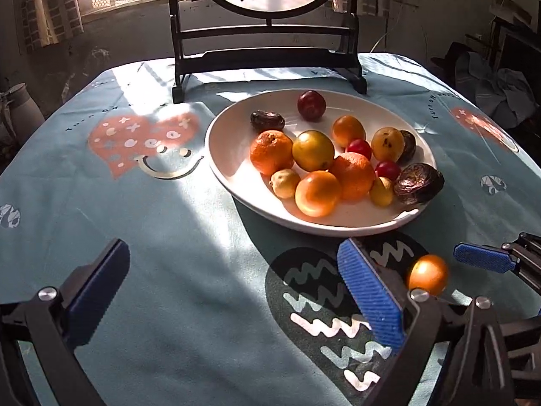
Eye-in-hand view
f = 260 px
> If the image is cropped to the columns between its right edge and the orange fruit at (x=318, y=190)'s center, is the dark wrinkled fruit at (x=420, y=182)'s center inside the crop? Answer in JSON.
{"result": "yes"}
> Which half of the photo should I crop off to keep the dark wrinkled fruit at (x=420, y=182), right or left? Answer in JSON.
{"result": "left"}
